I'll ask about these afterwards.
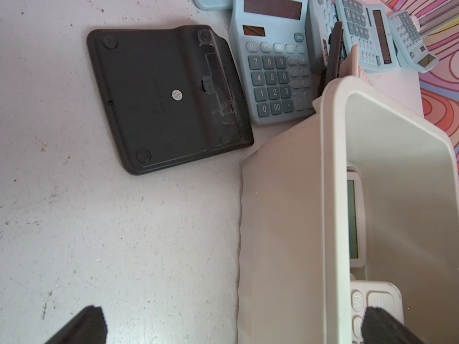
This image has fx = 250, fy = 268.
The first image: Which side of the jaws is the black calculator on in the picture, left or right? Left.
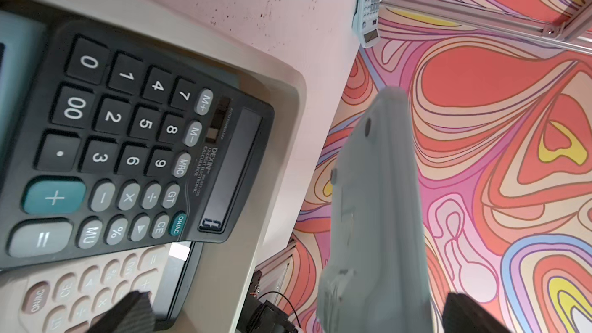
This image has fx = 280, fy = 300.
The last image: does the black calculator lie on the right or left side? Left.
